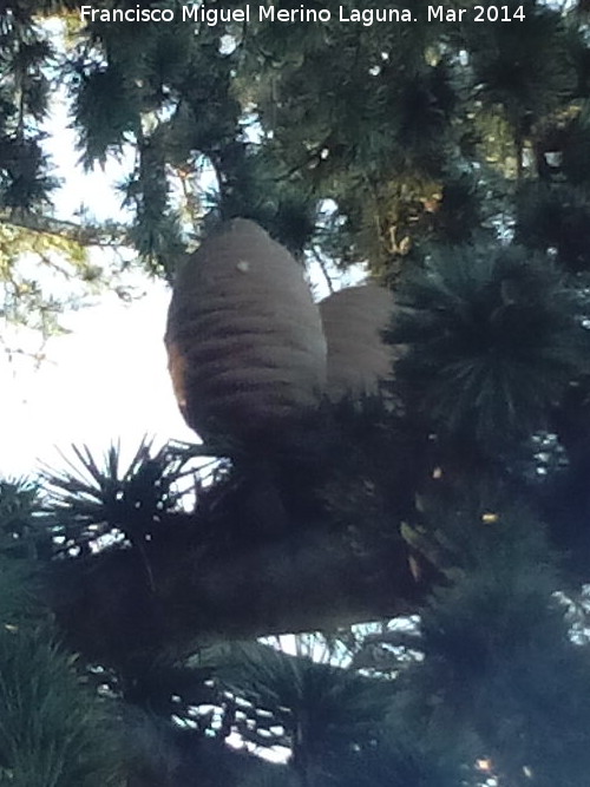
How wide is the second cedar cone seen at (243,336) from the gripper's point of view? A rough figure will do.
6cm

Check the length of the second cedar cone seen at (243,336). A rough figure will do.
8cm

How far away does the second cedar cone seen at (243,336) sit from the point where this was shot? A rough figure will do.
79cm

